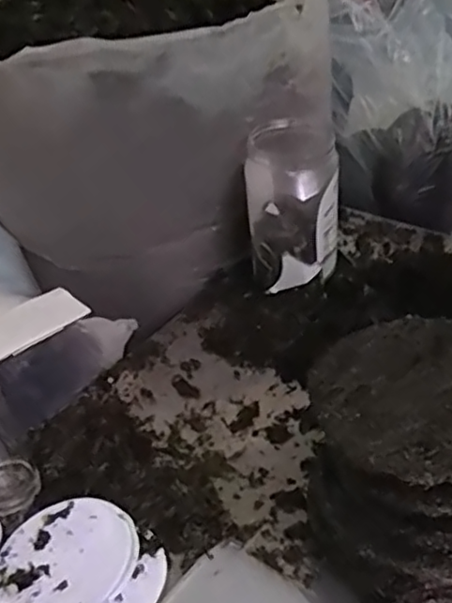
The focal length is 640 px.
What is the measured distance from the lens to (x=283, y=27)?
0.793m

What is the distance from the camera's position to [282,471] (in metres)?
0.656

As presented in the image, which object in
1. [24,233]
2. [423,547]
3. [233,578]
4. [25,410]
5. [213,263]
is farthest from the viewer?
[24,233]

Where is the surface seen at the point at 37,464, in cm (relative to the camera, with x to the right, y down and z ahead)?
(-20.4, 17.7, 68.7)

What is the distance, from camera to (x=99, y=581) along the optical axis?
56.1 centimetres

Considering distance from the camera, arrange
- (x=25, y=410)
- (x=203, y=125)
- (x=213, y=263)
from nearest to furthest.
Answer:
1. (x=25, y=410)
2. (x=203, y=125)
3. (x=213, y=263)

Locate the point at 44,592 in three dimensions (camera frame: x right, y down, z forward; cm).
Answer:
(-16.2, 25.9, 55.7)

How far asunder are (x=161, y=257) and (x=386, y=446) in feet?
1.915

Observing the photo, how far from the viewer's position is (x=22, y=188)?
1096 millimetres

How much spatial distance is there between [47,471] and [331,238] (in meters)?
0.471

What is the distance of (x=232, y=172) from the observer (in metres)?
0.900

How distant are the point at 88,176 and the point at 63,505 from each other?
530mm

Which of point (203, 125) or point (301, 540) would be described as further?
point (203, 125)

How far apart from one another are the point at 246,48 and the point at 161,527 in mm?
554

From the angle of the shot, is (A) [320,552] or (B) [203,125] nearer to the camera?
(A) [320,552]

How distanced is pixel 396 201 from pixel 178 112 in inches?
16.78

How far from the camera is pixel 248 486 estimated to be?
0.641 m

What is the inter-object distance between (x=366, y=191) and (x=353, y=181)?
34mm

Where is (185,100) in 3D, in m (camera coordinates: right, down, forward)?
(-0.050, -0.251, 0.829)

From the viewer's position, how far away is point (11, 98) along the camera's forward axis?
0.905m

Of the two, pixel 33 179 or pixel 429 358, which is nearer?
pixel 429 358

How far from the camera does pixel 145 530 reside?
1.984ft

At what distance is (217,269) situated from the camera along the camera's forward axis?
98.0cm
